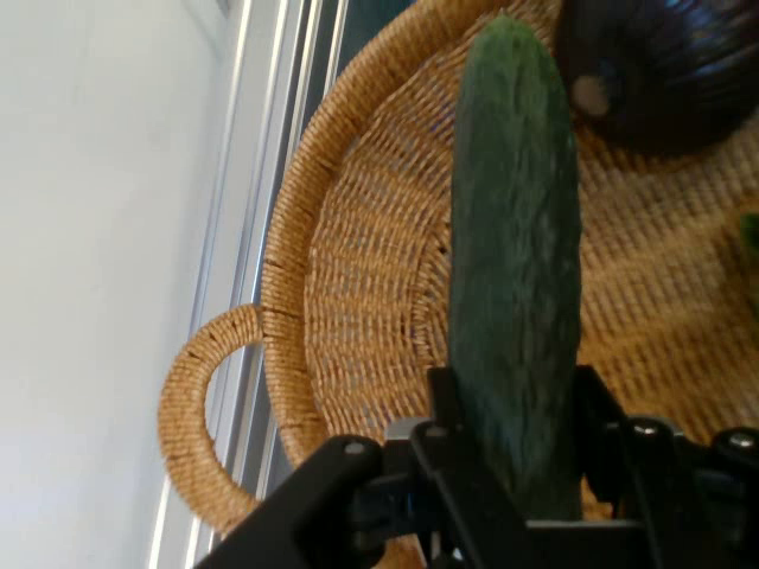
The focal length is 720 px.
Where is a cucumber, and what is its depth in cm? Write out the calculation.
Pixel: (516, 262)
Endpoints: (452, 268), (579, 268)
Span in pixels = 579 - 452 = 127 px
Real span ~ 2.9 cm
Depth = focal length * real span / span in pixels = 720 * 2.9 / 127 = 16.4 cm
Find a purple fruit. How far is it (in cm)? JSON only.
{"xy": [664, 71], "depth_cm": 24.4}
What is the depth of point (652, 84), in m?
0.25
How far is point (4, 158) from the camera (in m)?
0.39
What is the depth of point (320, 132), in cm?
32.0
